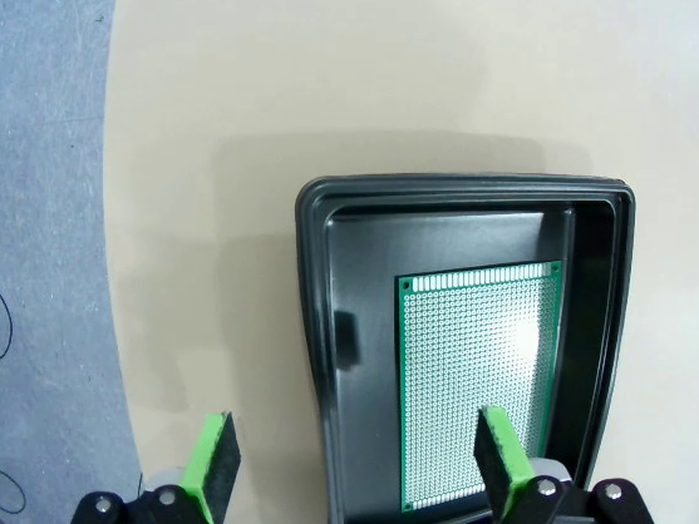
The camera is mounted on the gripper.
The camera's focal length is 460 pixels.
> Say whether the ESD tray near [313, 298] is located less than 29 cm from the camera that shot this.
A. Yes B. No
A. Yes
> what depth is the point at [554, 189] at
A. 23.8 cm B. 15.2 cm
B. 15.2 cm
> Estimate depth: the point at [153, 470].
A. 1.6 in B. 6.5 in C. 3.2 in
B. 6.5 in
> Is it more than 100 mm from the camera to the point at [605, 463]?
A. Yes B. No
A. Yes
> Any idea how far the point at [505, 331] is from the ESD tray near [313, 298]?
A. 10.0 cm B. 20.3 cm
A. 10.0 cm
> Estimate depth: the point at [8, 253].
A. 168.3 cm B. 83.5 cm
B. 83.5 cm
